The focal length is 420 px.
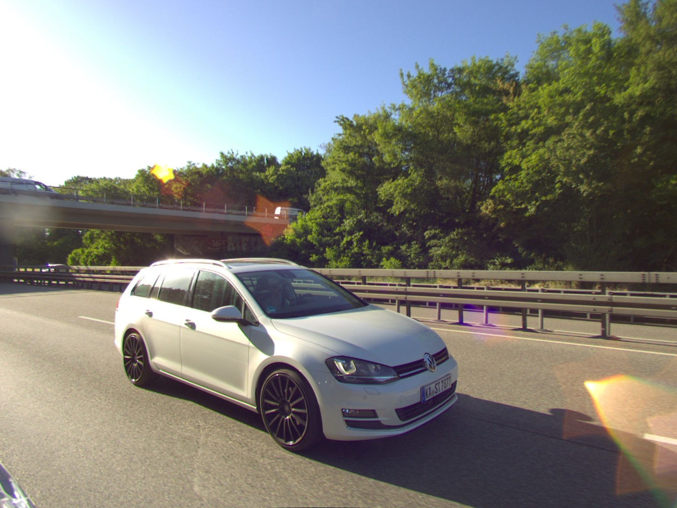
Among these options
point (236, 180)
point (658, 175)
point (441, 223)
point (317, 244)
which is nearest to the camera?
point (658, 175)

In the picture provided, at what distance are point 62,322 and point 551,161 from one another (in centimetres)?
2073

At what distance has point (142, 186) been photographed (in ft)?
185

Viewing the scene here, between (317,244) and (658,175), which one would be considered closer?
(658,175)

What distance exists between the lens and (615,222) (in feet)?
72.8

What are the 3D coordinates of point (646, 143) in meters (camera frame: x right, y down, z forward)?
(14.12, -4.94, 20.01)

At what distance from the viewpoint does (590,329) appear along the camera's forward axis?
11.7m

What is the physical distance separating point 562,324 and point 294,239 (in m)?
26.8

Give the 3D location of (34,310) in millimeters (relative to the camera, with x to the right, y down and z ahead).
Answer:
(-9215, 1675, 12427)

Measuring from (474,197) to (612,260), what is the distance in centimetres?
1075

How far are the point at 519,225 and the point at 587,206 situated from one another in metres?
3.79

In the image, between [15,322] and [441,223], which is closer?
[15,322]

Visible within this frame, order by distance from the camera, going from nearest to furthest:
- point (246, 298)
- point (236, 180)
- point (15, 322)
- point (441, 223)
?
1. point (246, 298)
2. point (15, 322)
3. point (441, 223)
4. point (236, 180)

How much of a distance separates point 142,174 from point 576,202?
51.0 m

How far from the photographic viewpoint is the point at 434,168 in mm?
29606

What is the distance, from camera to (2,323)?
999 centimetres

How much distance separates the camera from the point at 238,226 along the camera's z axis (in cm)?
4311

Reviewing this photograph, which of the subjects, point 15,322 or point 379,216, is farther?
point 379,216

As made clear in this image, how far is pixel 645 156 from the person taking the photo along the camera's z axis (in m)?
19.7

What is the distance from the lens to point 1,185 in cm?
3193

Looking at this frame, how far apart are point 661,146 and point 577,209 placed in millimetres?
4443

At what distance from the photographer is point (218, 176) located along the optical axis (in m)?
59.7

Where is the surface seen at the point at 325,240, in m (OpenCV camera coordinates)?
(-1.12, -1.11, 35.01)
